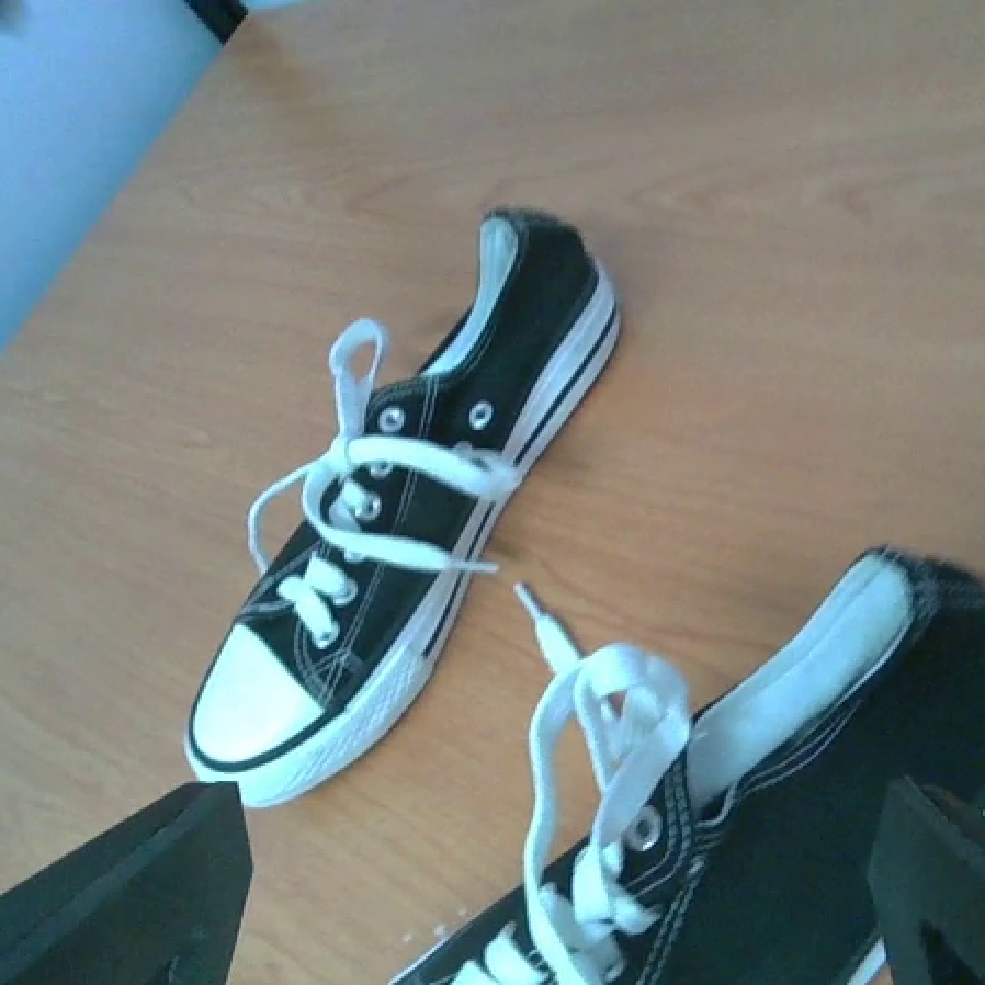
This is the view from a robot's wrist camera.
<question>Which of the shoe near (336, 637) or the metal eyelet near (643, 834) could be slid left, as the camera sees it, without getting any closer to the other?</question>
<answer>the shoe</answer>
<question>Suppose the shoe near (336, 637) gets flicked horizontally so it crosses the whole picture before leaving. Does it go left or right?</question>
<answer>right</answer>
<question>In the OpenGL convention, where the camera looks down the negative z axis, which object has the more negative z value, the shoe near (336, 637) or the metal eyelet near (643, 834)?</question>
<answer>the shoe</answer>
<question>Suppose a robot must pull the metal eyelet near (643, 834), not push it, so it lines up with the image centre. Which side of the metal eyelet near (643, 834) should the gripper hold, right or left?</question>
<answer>left</answer>
